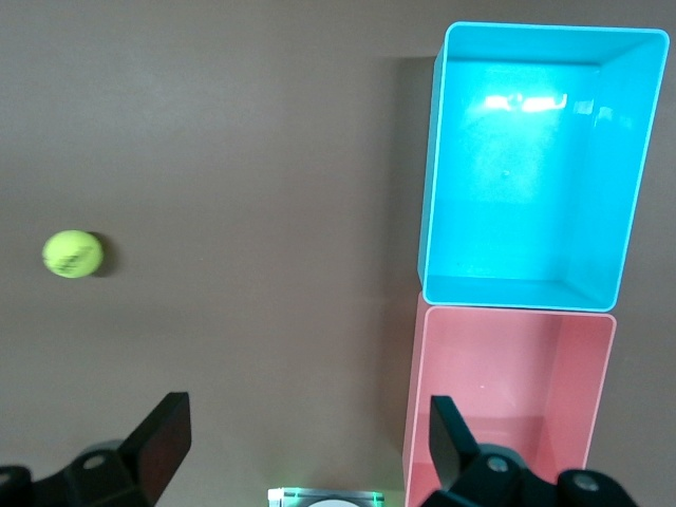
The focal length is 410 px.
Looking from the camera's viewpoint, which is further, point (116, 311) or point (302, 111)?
point (116, 311)

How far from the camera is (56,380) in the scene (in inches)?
25.54

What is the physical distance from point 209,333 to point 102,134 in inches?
12.69

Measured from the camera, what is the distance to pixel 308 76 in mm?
545

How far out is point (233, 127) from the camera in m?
0.561

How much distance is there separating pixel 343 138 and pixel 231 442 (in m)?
0.512

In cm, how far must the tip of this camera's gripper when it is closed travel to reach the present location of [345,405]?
51.8

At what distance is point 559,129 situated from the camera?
21.88 inches

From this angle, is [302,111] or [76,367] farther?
[76,367]

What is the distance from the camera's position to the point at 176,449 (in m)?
0.138

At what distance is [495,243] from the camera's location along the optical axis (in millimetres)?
591

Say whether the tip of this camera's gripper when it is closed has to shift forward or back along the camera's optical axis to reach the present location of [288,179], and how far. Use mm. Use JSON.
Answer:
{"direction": "forward", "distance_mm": 411}

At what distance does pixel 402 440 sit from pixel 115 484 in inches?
25.00

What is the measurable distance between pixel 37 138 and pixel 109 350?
32.6 cm

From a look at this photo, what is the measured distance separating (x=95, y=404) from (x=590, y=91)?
2.870 ft

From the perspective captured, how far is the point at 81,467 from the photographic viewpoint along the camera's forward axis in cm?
10.3

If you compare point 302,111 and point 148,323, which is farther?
point 148,323

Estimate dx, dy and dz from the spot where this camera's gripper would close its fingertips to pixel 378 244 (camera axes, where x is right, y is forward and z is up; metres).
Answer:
(0.066, 0.429, 0.075)

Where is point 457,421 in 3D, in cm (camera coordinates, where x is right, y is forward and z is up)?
(3.7, 12.8, -5.2)

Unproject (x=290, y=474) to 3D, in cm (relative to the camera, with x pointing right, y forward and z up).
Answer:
(-8.3, 68.0, -36.8)

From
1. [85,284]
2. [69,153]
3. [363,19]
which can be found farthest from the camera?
[85,284]

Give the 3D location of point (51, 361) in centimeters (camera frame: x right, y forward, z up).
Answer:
(-45.9, 64.2, -16.9)

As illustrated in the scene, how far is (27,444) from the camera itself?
0.674 metres

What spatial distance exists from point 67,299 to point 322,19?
0.553 meters

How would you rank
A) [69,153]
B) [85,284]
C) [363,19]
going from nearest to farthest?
1. [363,19]
2. [69,153]
3. [85,284]

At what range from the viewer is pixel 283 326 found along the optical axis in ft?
2.042

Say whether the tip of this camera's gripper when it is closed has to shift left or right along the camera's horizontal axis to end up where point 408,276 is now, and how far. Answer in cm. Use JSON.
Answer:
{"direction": "right", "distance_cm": 11.0}
